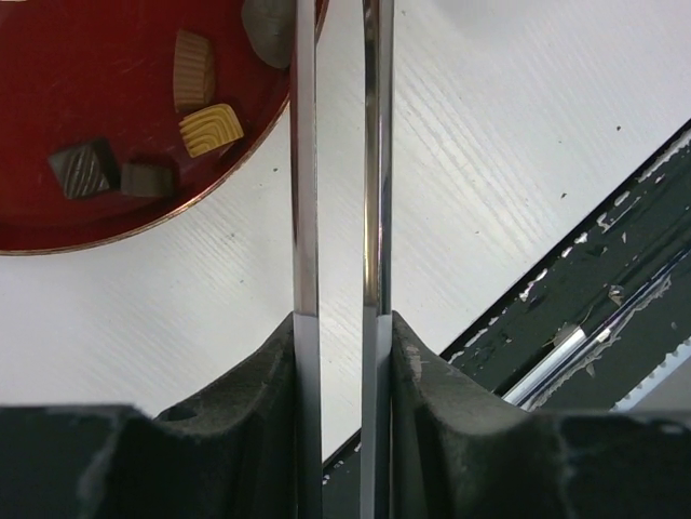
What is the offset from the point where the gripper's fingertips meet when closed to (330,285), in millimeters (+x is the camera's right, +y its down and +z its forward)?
(-8, -4, 126)

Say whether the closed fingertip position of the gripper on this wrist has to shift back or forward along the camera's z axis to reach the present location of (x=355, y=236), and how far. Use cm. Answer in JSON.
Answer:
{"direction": "forward", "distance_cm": 12.0}

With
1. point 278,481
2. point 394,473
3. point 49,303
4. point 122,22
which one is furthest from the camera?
point 49,303

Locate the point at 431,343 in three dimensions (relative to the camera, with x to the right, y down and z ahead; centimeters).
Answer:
(5.4, 5.3, 29.3)

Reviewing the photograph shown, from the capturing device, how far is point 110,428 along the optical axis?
1.33 inches

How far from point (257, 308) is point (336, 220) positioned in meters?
0.07

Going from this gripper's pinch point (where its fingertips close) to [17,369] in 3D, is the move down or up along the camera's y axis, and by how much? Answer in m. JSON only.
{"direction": "down", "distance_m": 0.043}

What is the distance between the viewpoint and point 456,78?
25.4cm

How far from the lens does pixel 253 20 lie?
0.704 feet

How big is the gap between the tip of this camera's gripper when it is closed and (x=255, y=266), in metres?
0.13

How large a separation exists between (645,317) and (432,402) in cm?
29.1

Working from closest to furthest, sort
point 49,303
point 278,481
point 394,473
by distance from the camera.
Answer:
1. point 278,481
2. point 394,473
3. point 49,303

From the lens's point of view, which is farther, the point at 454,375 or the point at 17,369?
the point at 17,369

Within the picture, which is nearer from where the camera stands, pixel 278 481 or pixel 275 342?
pixel 278 481

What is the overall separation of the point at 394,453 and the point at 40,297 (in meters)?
0.24

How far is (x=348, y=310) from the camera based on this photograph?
280mm

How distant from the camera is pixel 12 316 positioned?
0.844 feet

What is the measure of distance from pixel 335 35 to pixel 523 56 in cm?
10.4

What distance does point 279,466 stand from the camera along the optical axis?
0.267 ft

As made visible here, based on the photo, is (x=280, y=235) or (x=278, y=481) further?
(x=280, y=235)

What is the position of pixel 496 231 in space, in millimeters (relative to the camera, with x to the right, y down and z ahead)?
(90, -16, 279)

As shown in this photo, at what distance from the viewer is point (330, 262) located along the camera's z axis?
0.27 m

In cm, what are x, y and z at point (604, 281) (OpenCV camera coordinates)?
(16.6, 1.4, 29.6)

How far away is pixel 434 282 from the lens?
283 millimetres

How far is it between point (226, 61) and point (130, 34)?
1.84 inches

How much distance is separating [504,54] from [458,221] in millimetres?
94

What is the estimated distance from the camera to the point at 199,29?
0.23 metres
